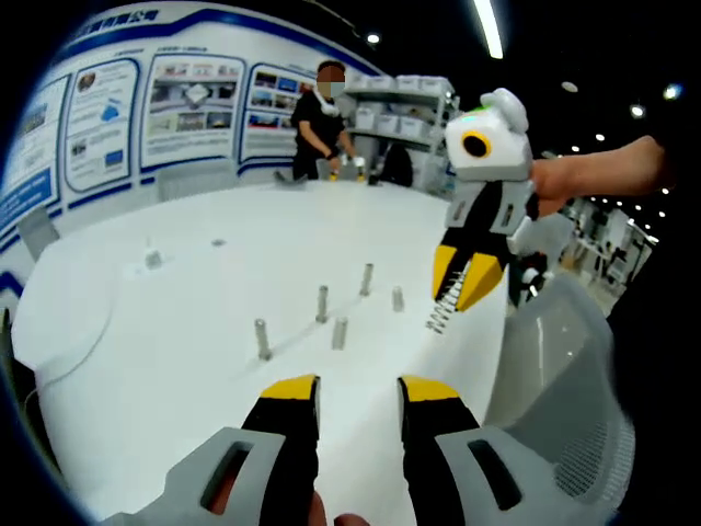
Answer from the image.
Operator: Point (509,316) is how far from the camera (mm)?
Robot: Around 406 mm.
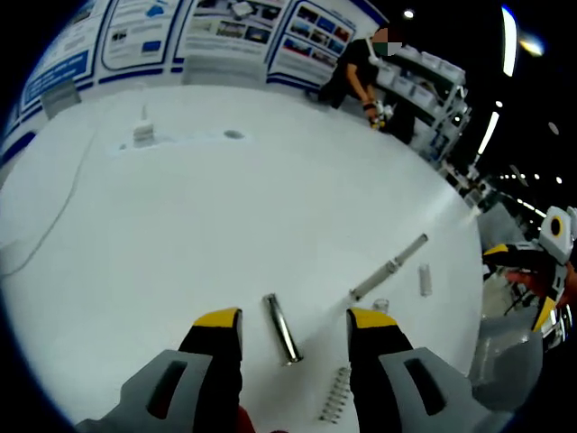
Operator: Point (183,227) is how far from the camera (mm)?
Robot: Around 166 mm.
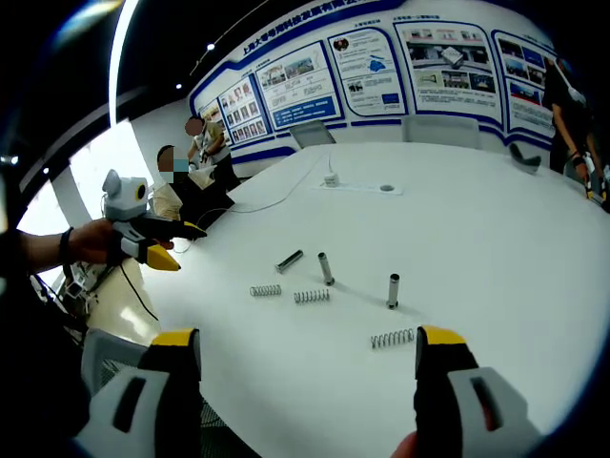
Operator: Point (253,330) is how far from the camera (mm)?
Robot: Around 266 mm.
